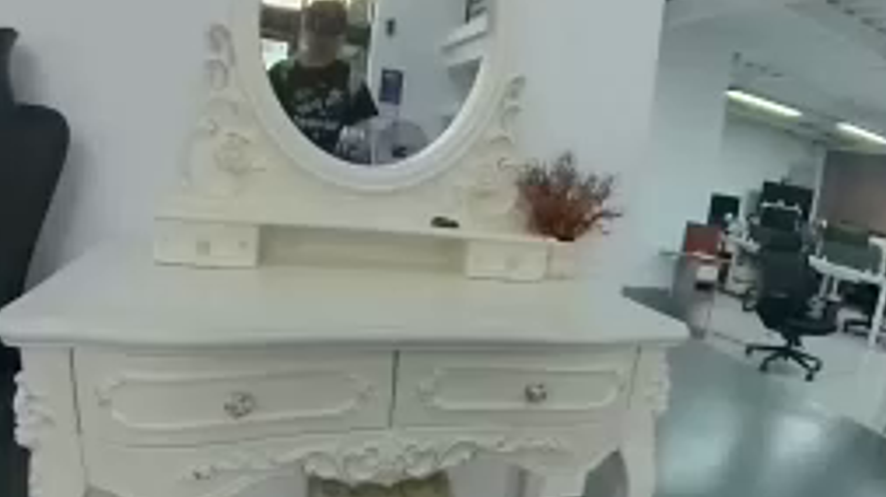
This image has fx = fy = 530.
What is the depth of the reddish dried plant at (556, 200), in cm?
116.0
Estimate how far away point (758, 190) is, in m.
5.086
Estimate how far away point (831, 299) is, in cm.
467.9
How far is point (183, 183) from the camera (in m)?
0.863
